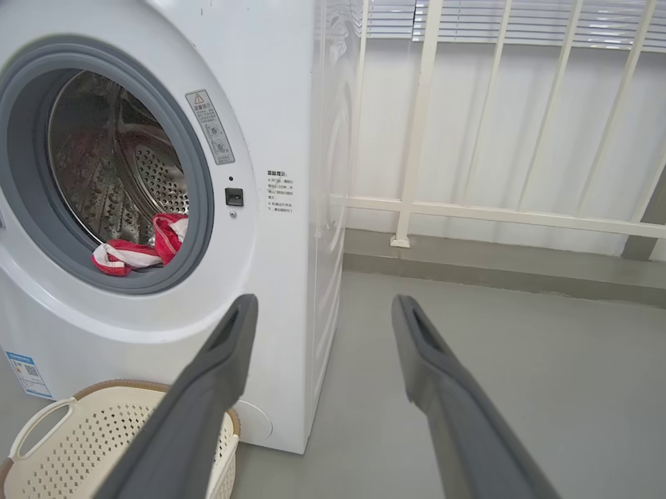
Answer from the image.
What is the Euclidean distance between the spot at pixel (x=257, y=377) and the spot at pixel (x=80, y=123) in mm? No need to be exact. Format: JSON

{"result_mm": 669}

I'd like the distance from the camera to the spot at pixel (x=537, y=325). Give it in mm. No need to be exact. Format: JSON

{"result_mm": 1072}

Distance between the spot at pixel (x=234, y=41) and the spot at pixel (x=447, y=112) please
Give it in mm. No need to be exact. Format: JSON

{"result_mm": 1182}

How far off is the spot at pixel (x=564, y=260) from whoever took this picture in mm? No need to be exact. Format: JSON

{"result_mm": 1365}

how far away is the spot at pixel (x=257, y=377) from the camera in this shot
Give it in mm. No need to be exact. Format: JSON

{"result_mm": 519}

